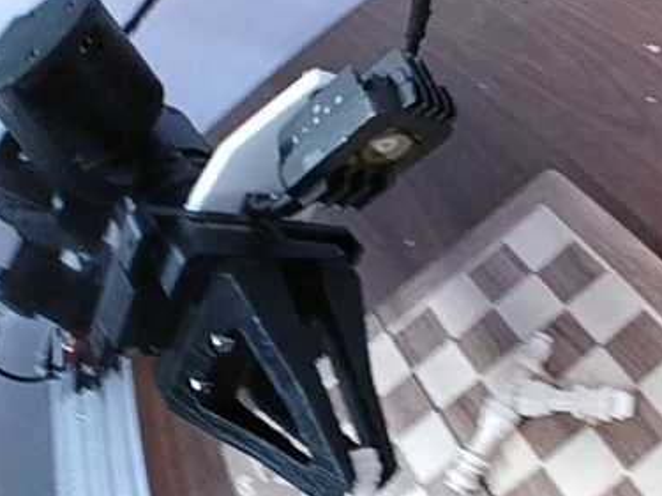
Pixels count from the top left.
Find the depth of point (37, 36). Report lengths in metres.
0.202
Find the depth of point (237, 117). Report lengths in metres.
0.693
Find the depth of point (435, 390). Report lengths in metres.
0.318
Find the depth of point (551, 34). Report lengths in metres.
0.455
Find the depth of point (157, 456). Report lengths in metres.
0.463
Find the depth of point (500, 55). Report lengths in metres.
0.477
